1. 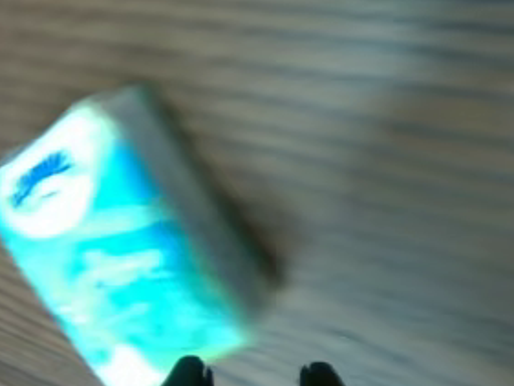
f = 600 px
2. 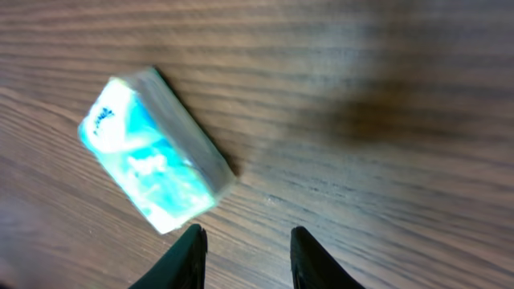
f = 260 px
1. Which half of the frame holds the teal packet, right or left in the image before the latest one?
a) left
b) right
a
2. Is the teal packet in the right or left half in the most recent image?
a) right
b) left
b
